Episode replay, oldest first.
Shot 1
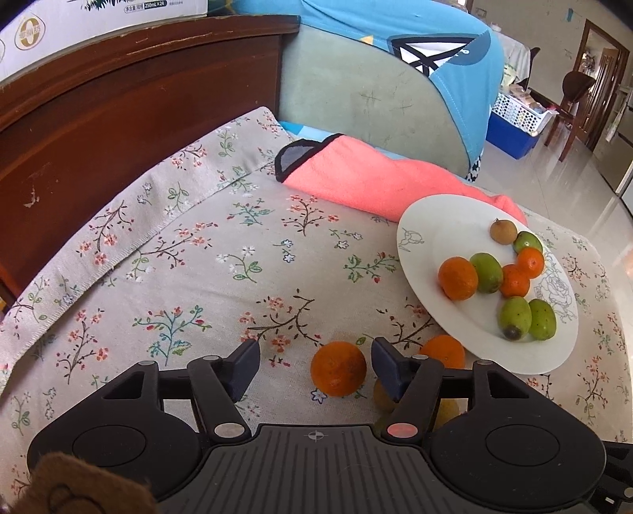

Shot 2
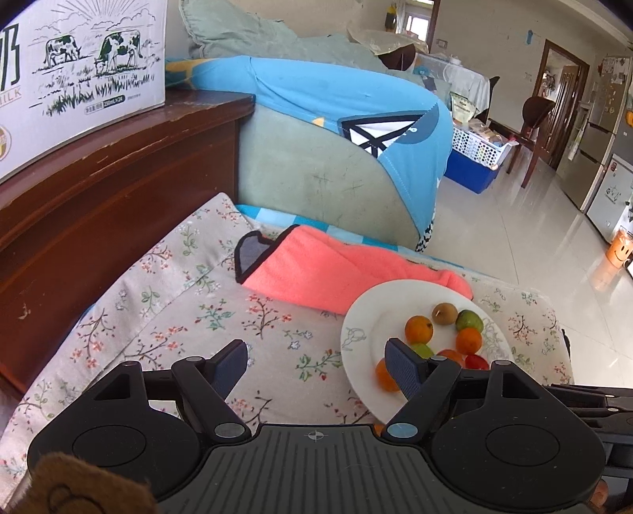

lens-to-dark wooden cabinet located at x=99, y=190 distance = 21 cm.
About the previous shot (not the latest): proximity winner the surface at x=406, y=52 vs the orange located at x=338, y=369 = The orange located at x=338, y=369.
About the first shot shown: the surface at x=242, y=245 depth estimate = 23 cm.
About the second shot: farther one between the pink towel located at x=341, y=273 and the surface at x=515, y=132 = The surface at x=515, y=132.
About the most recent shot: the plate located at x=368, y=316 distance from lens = 30 cm.
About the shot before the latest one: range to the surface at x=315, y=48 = 34 cm.
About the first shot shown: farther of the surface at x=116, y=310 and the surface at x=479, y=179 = The surface at x=479, y=179.
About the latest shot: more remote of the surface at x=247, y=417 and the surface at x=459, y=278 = The surface at x=459, y=278.
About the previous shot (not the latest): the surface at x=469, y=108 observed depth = 31 cm.
